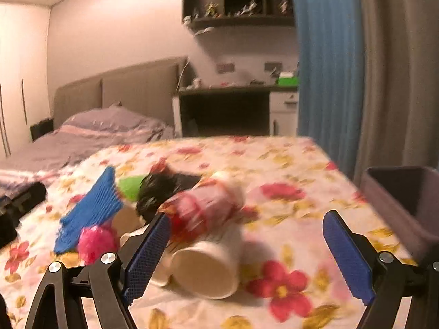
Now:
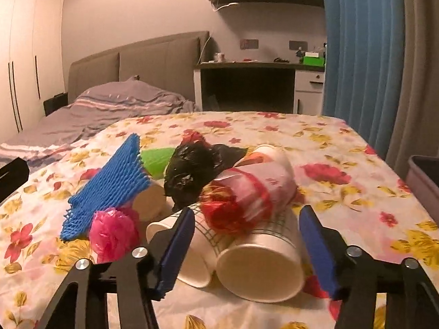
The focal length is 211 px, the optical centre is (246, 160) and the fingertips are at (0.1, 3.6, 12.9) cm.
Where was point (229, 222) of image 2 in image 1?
[176, 233]
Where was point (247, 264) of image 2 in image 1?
[195, 268]
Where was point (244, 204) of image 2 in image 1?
[186, 219]
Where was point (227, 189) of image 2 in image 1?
[173, 208]
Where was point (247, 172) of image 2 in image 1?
[190, 194]
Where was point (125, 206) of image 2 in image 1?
[105, 224]
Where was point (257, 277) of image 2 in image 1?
[203, 279]
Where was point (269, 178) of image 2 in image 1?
[206, 198]
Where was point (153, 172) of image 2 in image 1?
[130, 195]
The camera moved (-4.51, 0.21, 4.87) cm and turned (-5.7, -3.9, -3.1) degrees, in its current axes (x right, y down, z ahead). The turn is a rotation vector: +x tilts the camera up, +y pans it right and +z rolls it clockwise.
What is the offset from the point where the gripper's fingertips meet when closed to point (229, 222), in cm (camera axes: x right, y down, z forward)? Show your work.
Same point in image 1: (176, 233)
Lens distortion: too large to triangulate
Depth ≈ 14.4 cm
Right of the camera ≈ -1.2 cm
Down from the camera ≈ 4.4 cm
From the fingertips = (right, down, depth) - fingertips = (-1.2, 4.4, 14.4) - (0.1, 3.6, 12.9) = (-1.3, 0.8, 1.5) cm
Would closing now pinch that exact spot? maybe
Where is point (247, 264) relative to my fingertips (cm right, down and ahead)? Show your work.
Same point in image 1: (195, 268)
Lens distortion: too large to triangulate
Depth ≈ 14.1 cm
Right of the camera ≈ 0.1 cm
Down from the camera ≈ 7.7 cm
From the fingertips = (right, down, depth) - fingertips = (0.1, 7.7, 14.1) - (0.1, 3.6, 12.9) = (0.0, 4.1, 1.2) cm
Would closing now pinch that exact spot? no
